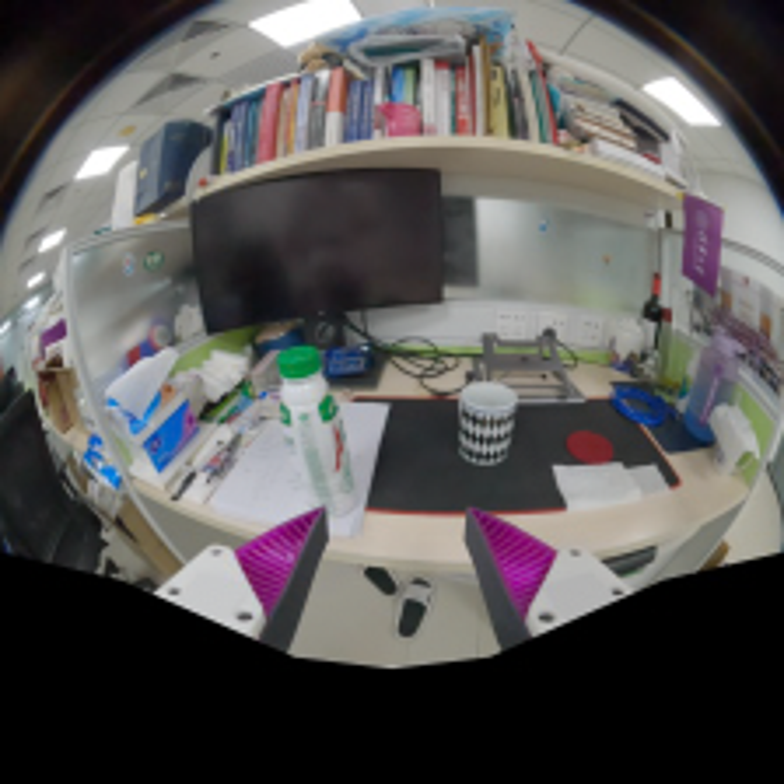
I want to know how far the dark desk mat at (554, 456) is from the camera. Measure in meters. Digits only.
0.411
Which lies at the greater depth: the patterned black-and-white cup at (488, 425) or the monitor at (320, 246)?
monitor
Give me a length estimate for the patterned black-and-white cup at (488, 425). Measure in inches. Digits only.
4.6
